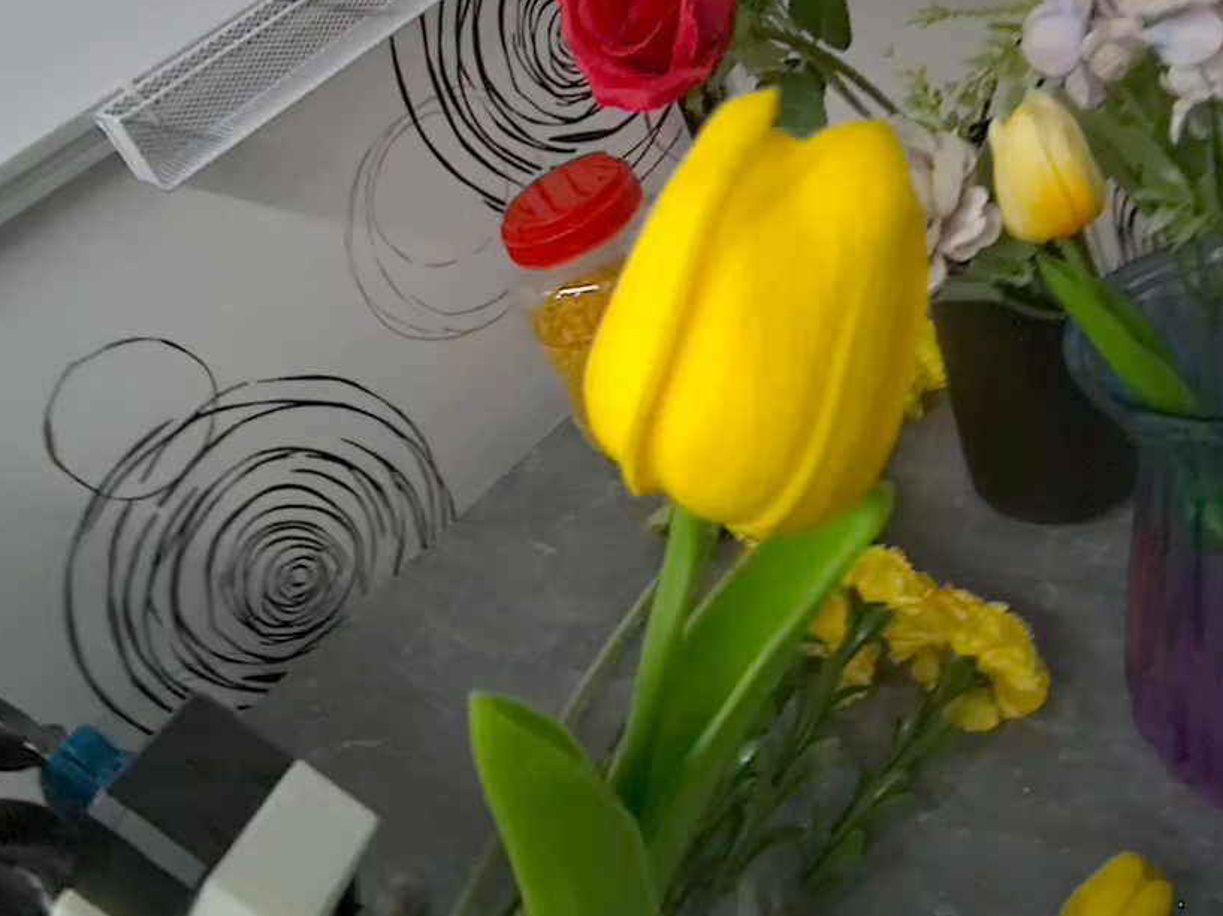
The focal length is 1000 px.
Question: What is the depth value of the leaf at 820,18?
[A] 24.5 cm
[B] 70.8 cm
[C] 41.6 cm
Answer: [C] 41.6 cm

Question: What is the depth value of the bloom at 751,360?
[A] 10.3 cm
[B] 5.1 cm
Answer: [A] 10.3 cm

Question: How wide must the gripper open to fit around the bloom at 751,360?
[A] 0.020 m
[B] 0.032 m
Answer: [B] 0.032 m

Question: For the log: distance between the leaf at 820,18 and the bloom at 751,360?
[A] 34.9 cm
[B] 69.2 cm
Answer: [A] 34.9 cm

